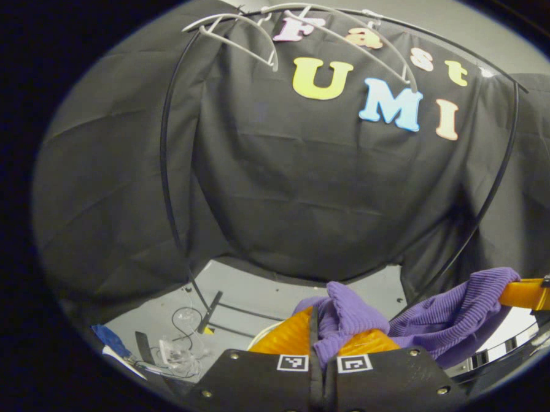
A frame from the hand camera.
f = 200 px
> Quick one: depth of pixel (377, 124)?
Looks like 33.3 in.
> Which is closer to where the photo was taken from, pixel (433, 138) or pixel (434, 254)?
Closer: pixel (433, 138)
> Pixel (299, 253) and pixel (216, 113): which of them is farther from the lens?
Pixel (299, 253), it's more distant.
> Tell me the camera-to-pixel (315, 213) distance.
40.8 in.
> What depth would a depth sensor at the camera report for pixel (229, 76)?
33.5 in from the camera.
